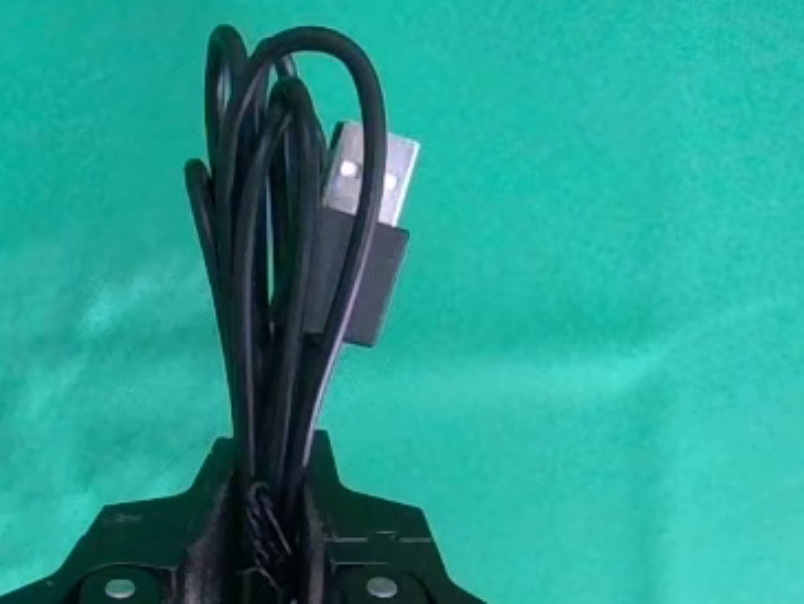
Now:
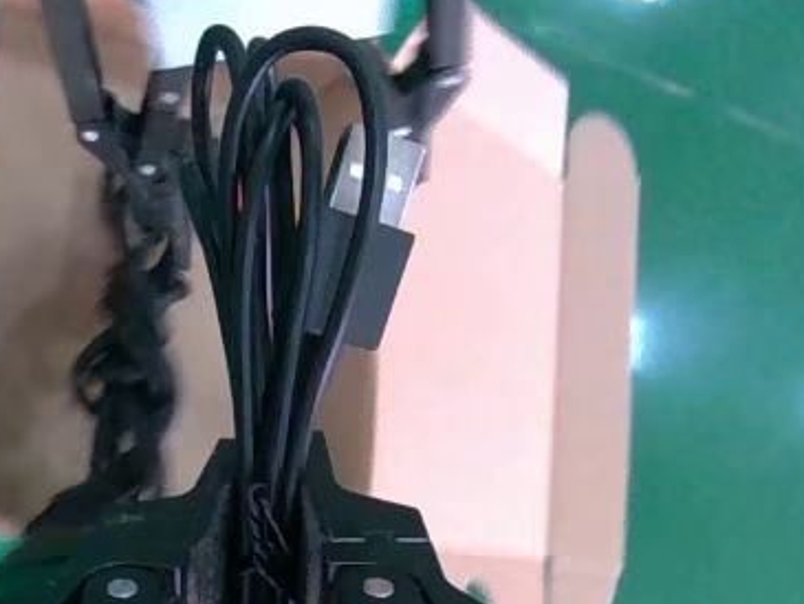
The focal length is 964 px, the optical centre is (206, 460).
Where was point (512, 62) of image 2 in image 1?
out of view
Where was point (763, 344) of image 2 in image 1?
out of view
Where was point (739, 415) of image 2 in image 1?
out of view
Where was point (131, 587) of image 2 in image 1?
on the gripper
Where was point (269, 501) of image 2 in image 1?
on the gripper
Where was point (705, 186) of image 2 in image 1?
out of view
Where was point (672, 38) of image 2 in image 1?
out of view
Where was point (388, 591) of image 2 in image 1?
on the gripper
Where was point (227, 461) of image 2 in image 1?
on the gripper
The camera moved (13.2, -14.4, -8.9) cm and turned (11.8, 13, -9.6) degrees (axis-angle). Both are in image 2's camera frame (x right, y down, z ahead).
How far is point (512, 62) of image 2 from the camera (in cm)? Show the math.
Match in image 1: out of view, so can't triangulate
Estimated depth ≈ 54.2 cm
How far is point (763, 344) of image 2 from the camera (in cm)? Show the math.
Match in image 1: out of view, so can't triangulate
Estimated depth ≈ 62.8 cm
